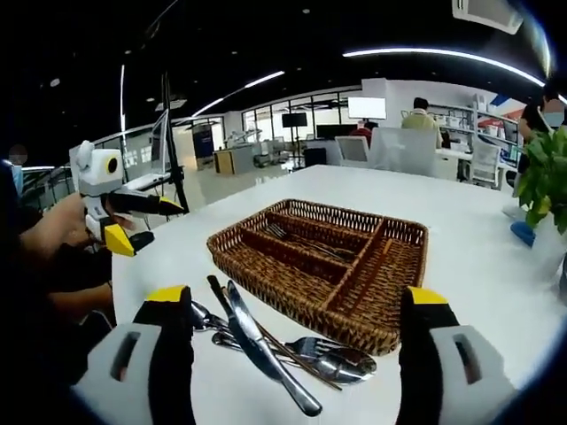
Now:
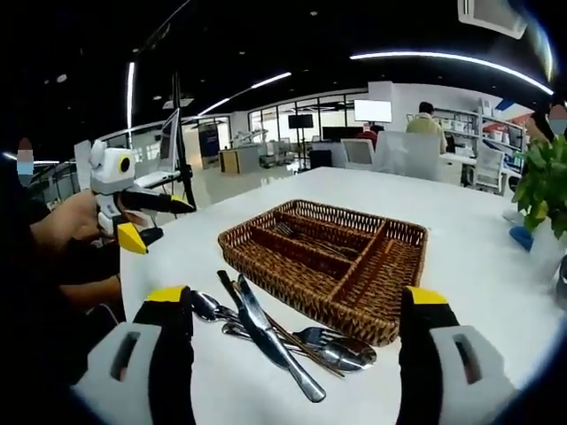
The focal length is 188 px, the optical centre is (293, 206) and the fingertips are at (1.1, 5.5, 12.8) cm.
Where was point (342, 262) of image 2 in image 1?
[337, 266]
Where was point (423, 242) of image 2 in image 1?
[424, 241]
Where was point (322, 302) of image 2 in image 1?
[315, 310]
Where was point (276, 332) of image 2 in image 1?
[267, 343]
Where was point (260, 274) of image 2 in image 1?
[251, 280]
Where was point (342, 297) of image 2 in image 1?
[338, 304]
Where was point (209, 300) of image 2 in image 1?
[198, 308]
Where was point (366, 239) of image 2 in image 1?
[363, 239]
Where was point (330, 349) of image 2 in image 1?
[327, 360]
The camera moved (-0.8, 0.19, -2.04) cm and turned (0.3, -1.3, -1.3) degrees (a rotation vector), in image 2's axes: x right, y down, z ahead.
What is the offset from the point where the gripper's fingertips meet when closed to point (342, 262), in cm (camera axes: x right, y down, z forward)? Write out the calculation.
In image 1: (337, 266)
Lens distortion: small
Without the rotation = (337, 266) rotated by (-0.3, 1.3, 1.3) degrees = (340, 268)
Shift in y = 268 − 262 = 6 px, too small to triangulate
Depth ≈ 26.8 cm
Right of the camera ≈ 7.4 cm
Down from the camera ≈ 8.4 cm
From the fingertips = (right, down, depth) − fingertips = (7.4, 8.4, 26.8) − (1.1, 5.5, 12.8) = (6.3, 2.9, 14.0) cm
If I closed now, would that point be between the fingertips? no
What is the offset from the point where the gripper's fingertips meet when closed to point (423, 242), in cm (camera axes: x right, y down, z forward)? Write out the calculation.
In image 1: (424, 241)
Lens distortion: too large to triangulate
Depth ≈ 27.1 cm
Right of the camera ≈ 23.2 cm
Down from the camera ≈ 6.3 cm
From the fingertips = (right, down, depth) − fingertips = (23.2, 6.3, 27.1) − (1.1, 5.5, 12.8) = (22.1, 0.8, 14.3) cm
If I closed now, would that point be between the fingertips? no
